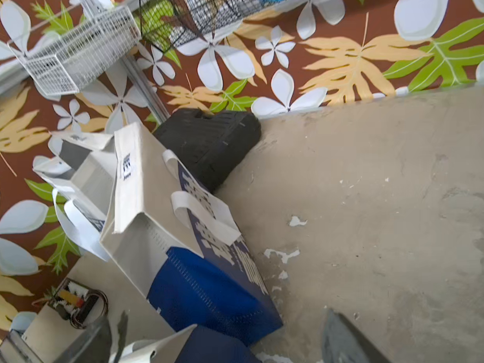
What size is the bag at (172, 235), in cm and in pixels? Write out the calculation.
Real size ~ 28.6 cm
Endpoints: (116, 169), (259, 338)
Size in pixels = sqrt((259 - 116)**2 + (338 - 169)**2) = 221 px
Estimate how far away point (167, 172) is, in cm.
31.1
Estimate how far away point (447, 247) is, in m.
0.34
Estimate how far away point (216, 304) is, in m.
0.33
